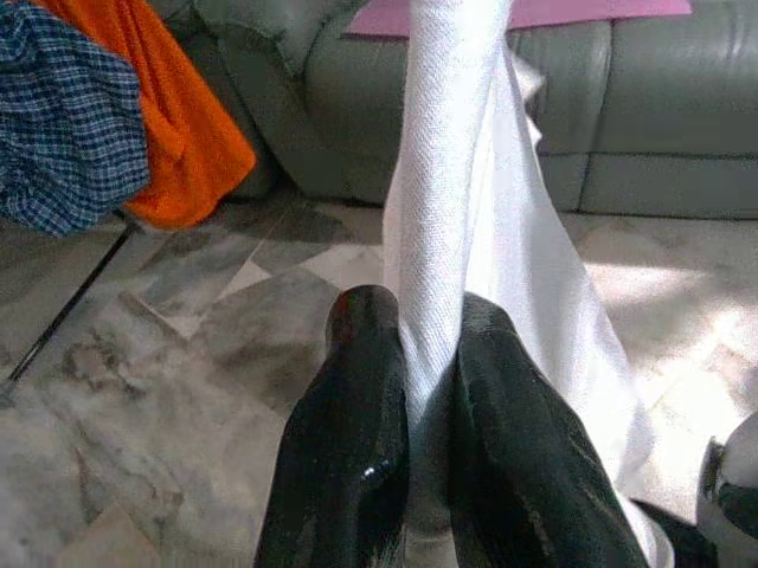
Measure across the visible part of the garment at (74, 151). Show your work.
Real span ≈ 30.8 cm
Endpoints: (74, 30), (74, 230)
Span in pixels = 230 - 30 = 200 px
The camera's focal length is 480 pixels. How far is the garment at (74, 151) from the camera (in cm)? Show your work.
Distance = focal length * real span / span in pixels = 480 * 30.8 / 200 = 73.9 cm
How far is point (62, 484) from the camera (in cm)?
89.9
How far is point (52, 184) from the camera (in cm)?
76.0
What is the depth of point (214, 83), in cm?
101.2
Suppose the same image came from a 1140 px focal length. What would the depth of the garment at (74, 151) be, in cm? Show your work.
Distance = focal length * real span / span in pixels = 1140 * 30.8 / 200 = 175.6 cm
